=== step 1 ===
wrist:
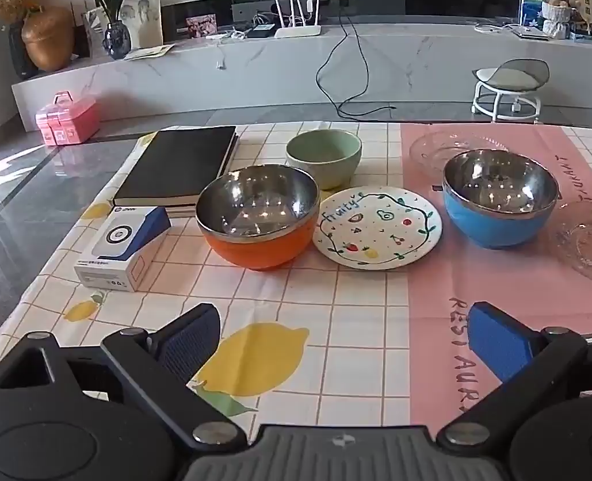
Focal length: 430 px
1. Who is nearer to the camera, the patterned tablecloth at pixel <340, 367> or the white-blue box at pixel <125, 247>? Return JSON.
{"estimate": "patterned tablecloth"}
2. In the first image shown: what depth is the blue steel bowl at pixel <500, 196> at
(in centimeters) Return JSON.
{"estimate_cm": 42.5}
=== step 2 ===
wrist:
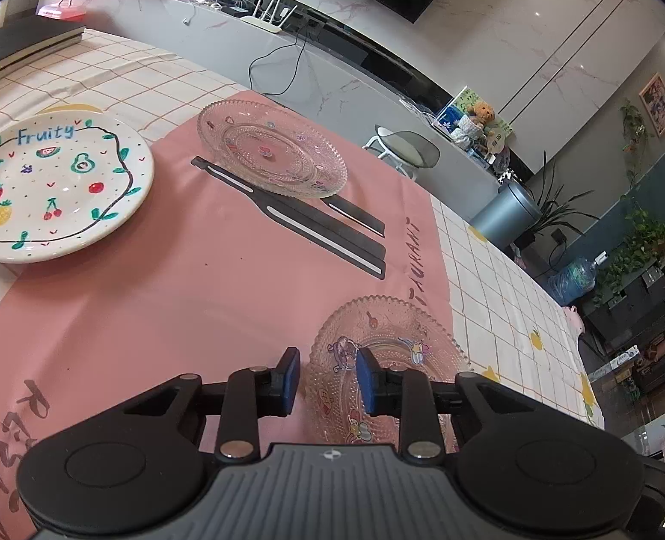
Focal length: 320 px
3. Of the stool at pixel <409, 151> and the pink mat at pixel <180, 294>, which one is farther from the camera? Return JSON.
{"estimate": "stool"}
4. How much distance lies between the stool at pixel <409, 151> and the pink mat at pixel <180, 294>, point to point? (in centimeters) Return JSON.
{"estimate_cm": 118.8}
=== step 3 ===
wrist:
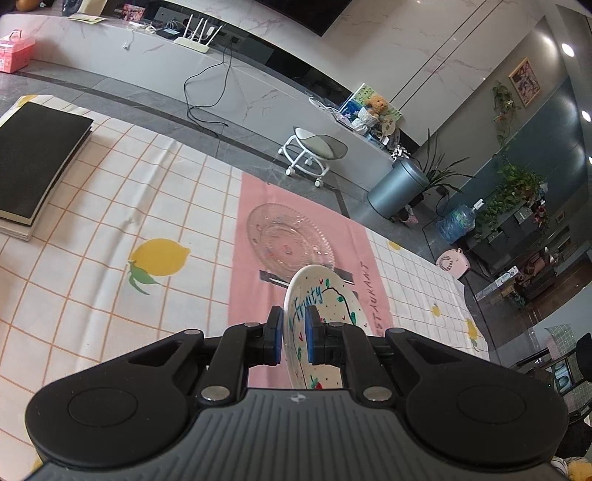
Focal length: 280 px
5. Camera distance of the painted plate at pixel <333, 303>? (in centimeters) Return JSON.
{"estimate_cm": 18.7}
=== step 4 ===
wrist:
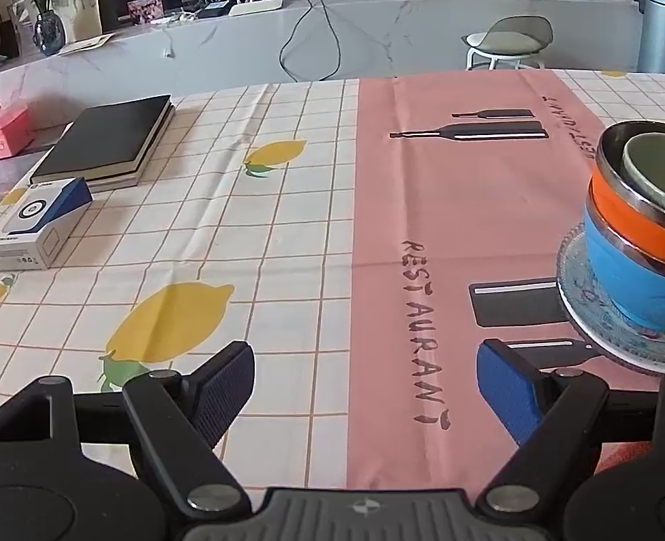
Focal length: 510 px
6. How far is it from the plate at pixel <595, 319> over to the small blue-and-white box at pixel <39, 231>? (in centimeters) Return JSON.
{"estimate_cm": 44.3}
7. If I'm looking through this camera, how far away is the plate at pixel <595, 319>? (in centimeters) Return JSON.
{"estimate_cm": 27.2}
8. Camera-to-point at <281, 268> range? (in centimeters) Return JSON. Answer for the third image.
{"estimate_cm": 36.5}
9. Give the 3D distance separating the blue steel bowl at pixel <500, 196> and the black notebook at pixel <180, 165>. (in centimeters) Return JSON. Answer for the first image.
{"estimate_cm": 41.6}
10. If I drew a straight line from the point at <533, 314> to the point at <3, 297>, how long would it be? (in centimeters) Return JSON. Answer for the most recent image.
{"estimate_cm": 43.1}
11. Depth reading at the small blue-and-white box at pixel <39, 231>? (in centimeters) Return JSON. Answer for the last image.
{"estimate_cm": 40.3}
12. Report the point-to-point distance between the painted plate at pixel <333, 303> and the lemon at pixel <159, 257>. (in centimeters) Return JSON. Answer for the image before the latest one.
{"estimate_cm": 19.1}
